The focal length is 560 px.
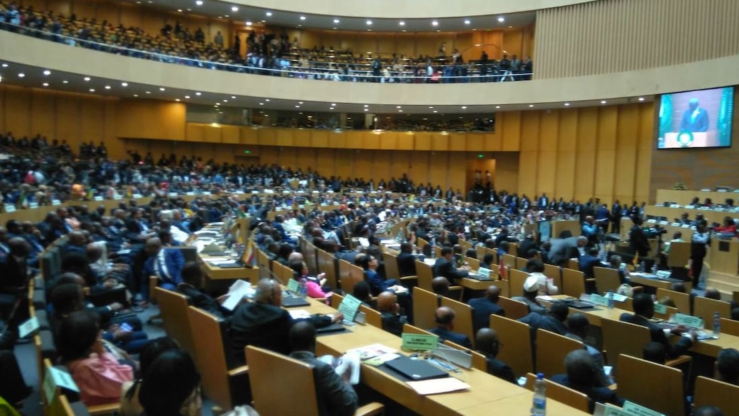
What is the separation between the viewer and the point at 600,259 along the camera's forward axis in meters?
12.1

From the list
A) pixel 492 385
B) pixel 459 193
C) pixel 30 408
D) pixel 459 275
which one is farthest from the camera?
pixel 459 193

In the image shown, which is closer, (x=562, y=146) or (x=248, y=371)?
(x=248, y=371)

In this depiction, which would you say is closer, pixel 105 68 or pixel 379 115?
pixel 105 68

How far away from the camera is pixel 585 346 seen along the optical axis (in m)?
4.71

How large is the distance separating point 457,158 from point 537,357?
2821cm

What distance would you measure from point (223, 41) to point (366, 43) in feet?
26.7

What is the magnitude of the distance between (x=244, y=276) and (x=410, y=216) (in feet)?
38.6

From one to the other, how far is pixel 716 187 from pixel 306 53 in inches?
826

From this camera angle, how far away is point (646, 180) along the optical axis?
2437 cm

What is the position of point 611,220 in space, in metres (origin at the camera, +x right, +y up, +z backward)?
(8.89, -0.44, -20.22)

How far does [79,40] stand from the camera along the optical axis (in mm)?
20644

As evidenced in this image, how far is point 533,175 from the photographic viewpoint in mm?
28884

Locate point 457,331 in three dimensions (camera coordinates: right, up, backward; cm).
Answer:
(96, -134, -600)

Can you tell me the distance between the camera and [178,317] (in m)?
4.98

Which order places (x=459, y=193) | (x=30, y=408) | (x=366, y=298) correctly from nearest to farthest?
1. (x=30, y=408)
2. (x=366, y=298)
3. (x=459, y=193)

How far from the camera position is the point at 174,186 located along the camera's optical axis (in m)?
19.6

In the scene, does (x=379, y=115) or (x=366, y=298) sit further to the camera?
(x=379, y=115)

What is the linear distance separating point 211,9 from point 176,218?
60.7ft

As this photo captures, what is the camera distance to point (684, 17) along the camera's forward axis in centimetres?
2063

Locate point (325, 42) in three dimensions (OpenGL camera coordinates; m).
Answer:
(-2.55, 9.59, -32.24)

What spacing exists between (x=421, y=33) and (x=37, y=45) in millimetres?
19795

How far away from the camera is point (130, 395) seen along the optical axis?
2.59m
